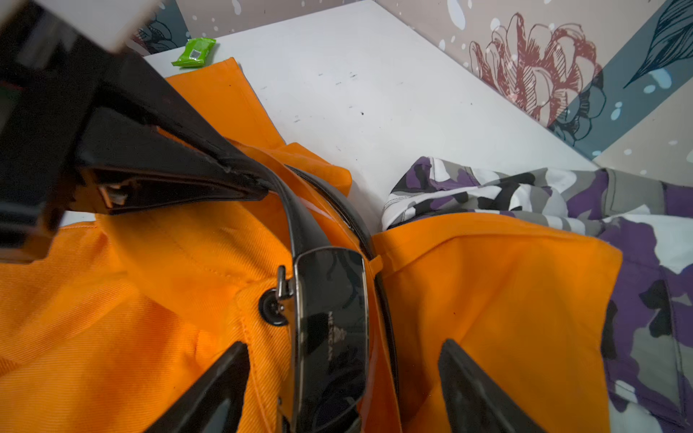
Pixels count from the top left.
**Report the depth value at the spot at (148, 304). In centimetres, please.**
19.1

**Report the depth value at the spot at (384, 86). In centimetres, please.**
45.3

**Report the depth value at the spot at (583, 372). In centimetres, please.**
17.3

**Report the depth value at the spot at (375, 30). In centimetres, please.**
54.9

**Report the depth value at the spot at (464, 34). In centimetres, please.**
51.2

